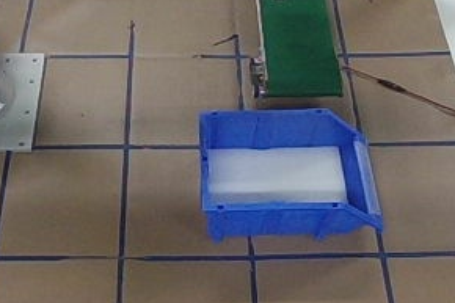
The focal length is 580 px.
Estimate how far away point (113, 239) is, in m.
1.081
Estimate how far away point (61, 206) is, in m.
1.118
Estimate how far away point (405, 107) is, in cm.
122.2
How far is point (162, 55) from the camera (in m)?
1.303
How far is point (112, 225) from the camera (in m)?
1.093
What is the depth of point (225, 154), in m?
1.132
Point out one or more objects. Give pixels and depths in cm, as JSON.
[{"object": "white foam pad right bin", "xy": [237, 175], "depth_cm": 111.4}, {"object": "red black wire pair", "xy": [394, 88], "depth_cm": 124.4}]
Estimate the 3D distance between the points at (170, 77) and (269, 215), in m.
0.420
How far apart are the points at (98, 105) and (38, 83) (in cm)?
14.2
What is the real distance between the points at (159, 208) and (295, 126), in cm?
30.0
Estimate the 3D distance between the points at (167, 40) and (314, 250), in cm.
58.4
